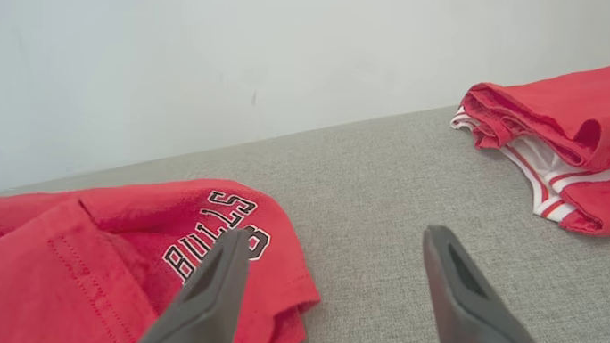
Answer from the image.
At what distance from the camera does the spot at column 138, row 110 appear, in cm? 63.9
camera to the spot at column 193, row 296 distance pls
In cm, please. 9.0
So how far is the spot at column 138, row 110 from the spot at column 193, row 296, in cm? 59.5
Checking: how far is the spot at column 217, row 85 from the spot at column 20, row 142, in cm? 30.5
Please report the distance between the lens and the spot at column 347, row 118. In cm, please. 62.0
